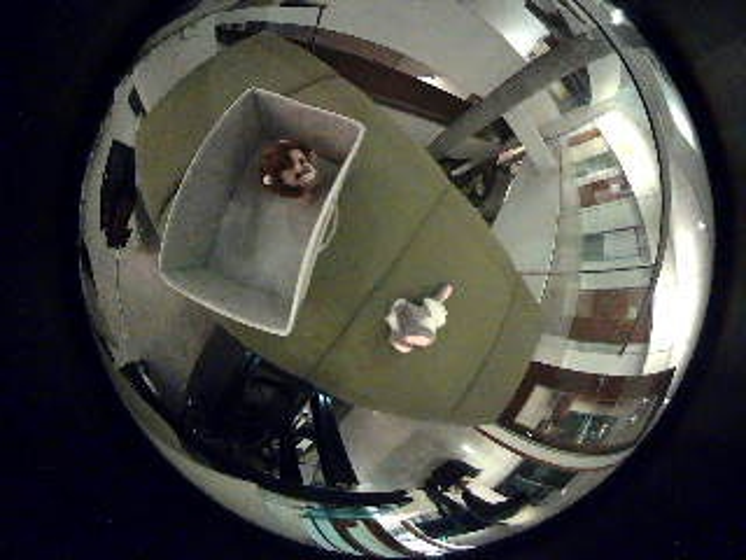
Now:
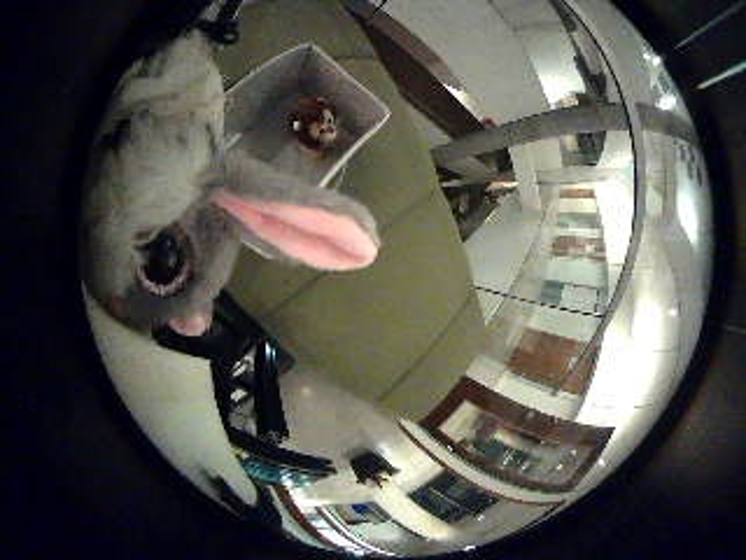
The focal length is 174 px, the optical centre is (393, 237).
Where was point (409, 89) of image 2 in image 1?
[383, 95]
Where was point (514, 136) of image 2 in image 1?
[504, 102]
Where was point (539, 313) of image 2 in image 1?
[588, 272]
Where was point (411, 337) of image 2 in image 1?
[466, 348]
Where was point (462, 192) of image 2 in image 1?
[474, 175]
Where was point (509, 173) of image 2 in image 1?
[513, 140]
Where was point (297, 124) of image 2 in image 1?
[267, 179]
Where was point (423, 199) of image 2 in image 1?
[435, 203]
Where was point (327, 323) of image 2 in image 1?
[374, 362]
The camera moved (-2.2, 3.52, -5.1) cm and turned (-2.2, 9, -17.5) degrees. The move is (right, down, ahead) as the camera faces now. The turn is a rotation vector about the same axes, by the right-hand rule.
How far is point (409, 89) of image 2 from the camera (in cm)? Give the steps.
In image 1: (383, 95)
Lens distortion: too large to triangulate
Estimated depth ≈ 346.3 cm
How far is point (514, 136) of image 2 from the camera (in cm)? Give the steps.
In image 1: (504, 102)
Lens distortion: too large to triangulate
Estimated depth ≈ 338.6 cm
